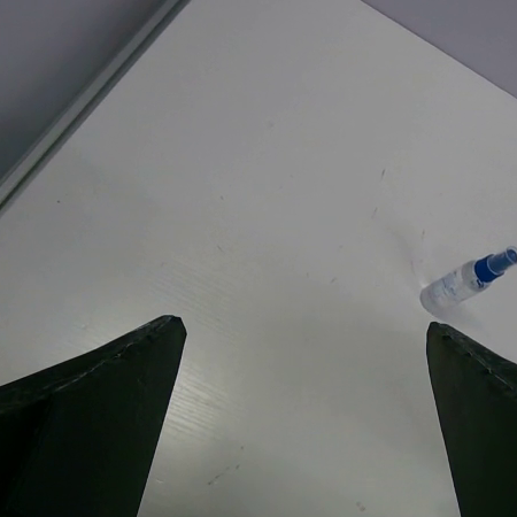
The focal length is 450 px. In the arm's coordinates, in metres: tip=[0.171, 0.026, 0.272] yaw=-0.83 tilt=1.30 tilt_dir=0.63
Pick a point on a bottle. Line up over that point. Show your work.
Bottle: at (475, 276)
Spot straight below the gripper: (204, 413)
Gap right in the image ≈ 0.220 m
Gap up in the image ≈ 0.122 m
Image right, in the arm's axes = (cos(yaw), sin(yaw)) = (cos(-0.83), sin(-0.83)) = (0.675, -0.738)
Image up, in the arm's axes = (-sin(yaw), cos(yaw)) = (0.738, 0.675)
Move = gap right * image right + gap up * image up = 0.220 * (0.675, -0.738) + 0.122 * (0.738, 0.675) = (0.239, -0.080) m
New position = tip + move = (0.171, 0.026) + (0.239, -0.080) = (0.410, -0.054) m
Distance to move = sqrt(0.239^2 + (-0.080)^2) = 0.252 m
Already lined up (within 0.02 m)? 0.252 >= 0.02, so no
